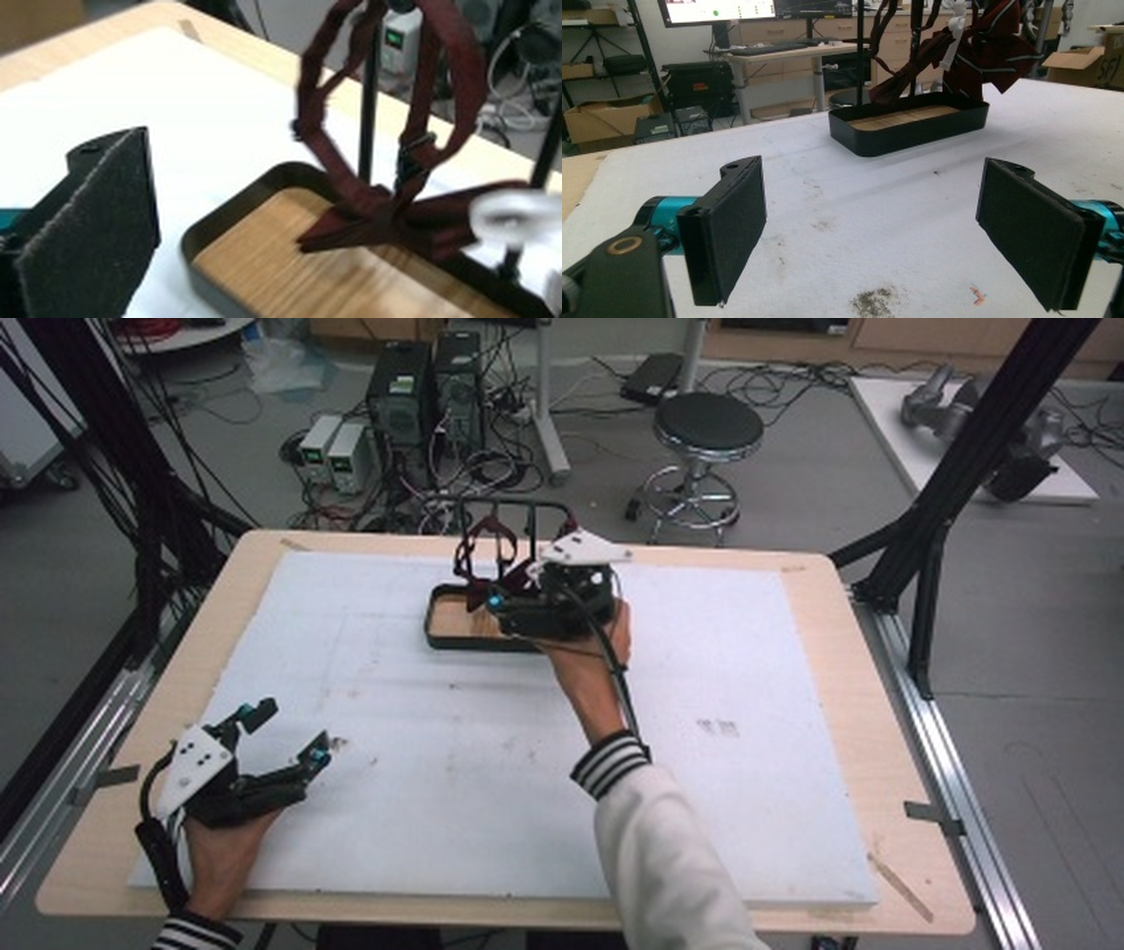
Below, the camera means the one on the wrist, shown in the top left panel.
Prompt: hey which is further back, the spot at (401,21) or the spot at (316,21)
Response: The spot at (316,21)

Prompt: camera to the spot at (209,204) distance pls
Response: 14.0 inches

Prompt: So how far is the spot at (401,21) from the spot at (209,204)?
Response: 55.9 inches

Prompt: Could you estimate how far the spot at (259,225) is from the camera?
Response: 12.9 inches

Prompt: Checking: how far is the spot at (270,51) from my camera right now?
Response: 21.2 inches

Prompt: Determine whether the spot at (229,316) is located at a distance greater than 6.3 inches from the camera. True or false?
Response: True

